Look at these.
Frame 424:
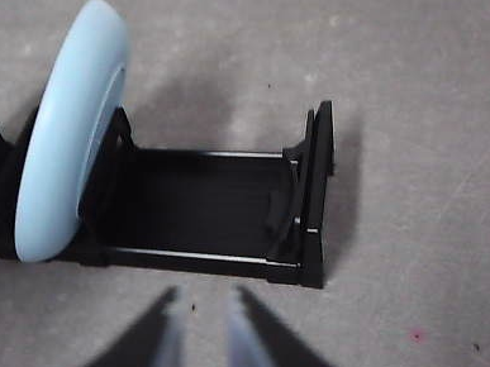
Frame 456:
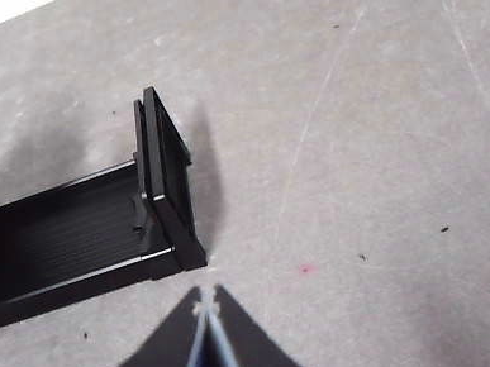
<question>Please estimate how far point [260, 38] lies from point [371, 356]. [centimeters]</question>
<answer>33.8 cm</answer>
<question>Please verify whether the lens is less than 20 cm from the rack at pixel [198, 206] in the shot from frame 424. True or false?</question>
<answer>false</answer>
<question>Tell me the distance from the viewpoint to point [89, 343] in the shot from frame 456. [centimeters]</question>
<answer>38.5 cm</answer>
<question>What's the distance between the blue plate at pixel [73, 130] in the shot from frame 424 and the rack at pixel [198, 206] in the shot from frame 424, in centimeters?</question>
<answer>16.6 cm</answer>
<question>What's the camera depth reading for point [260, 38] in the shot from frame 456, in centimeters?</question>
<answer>55.9 cm</answer>
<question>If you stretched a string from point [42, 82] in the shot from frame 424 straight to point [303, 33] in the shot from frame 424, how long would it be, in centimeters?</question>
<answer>28.5 cm</answer>
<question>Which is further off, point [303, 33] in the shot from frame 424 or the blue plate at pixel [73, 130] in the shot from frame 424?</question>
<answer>point [303, 33] in the shot from frame 424</answer>
